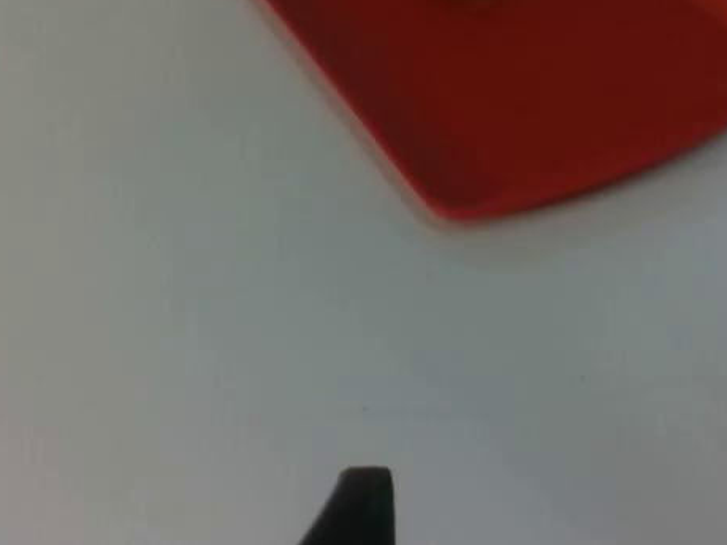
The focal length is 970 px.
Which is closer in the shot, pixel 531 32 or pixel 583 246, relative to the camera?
pixel 583 246

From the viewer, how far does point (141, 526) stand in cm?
42.8

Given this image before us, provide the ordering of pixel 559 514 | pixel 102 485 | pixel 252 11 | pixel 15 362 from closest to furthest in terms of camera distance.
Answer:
1. pixel 559 514
2. pixel 102 485
3. pixel 15 362
4. pixel 252 11

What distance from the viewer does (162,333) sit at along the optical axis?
1.618ft

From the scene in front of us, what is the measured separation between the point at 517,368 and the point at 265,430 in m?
0.12

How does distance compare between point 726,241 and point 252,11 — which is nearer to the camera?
point 726,241

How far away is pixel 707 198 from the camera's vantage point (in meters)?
0.52

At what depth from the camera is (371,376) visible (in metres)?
0.47

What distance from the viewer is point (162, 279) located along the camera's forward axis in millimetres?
516

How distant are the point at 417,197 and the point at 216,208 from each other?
11.2 centimetres

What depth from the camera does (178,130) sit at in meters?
0.59

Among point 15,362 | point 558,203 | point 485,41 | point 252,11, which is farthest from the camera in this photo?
point 252,11

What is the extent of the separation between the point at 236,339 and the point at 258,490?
84 millimetres

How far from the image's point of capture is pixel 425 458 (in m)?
0.44

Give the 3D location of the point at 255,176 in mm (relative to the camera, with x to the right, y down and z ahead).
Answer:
(-61, -55, 559)

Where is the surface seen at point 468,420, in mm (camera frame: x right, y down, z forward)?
(48, 68, 447)

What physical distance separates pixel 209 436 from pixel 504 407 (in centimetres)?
13.7

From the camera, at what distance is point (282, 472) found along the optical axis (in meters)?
0.44

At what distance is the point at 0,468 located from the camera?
17.82 inches

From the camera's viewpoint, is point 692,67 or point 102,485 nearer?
point 102,485

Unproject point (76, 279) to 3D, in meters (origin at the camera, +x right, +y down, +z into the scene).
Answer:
(-0.149, 0.004, 0.520)

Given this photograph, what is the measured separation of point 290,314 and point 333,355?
35 mm

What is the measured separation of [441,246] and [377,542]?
423 mm
